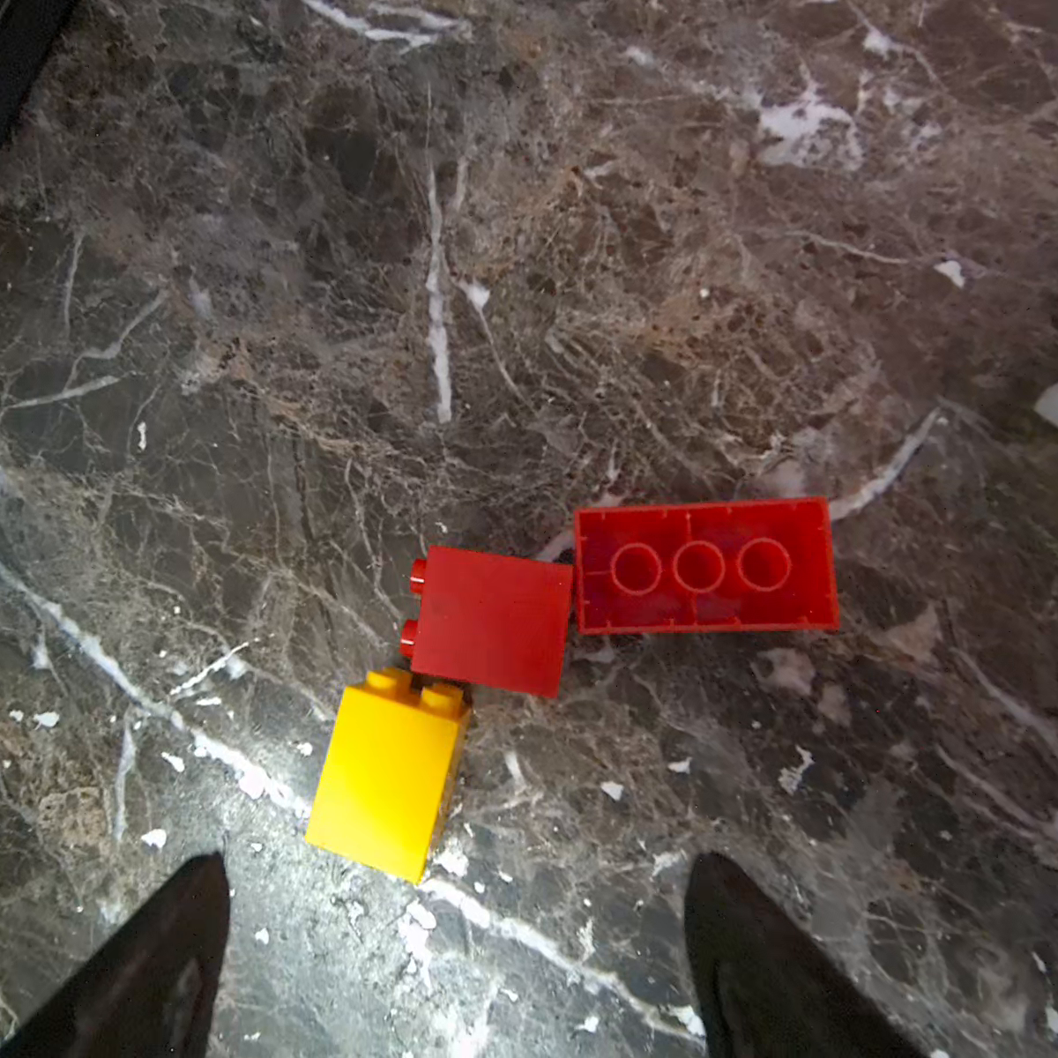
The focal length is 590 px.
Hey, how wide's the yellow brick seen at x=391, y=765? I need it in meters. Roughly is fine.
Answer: 0.03 meters
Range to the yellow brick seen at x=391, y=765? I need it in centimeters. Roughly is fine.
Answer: 15 centimeters
